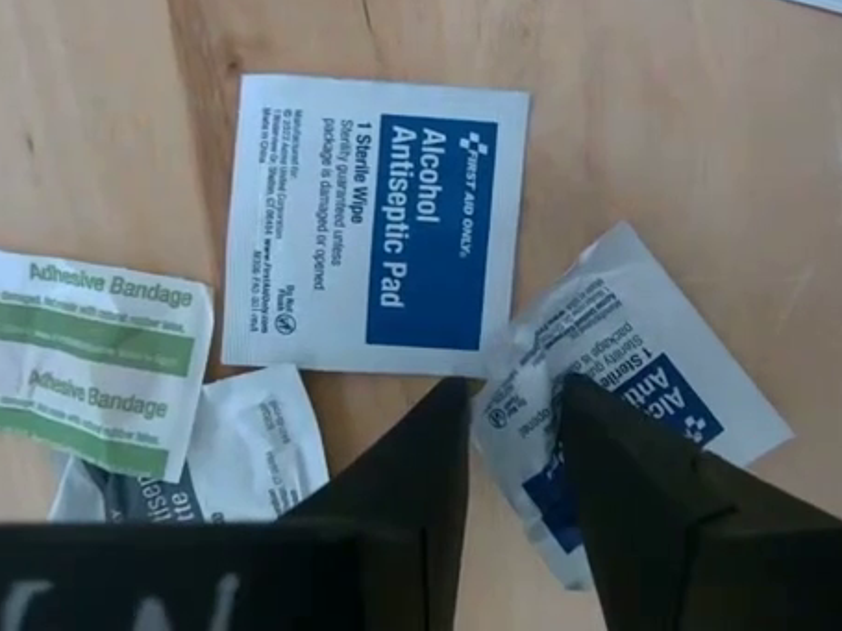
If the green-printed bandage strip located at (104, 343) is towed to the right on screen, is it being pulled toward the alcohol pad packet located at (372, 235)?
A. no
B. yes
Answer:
B
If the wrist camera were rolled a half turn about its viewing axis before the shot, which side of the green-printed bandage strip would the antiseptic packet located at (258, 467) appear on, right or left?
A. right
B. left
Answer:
B
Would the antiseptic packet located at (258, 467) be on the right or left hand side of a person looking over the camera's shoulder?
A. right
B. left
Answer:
B
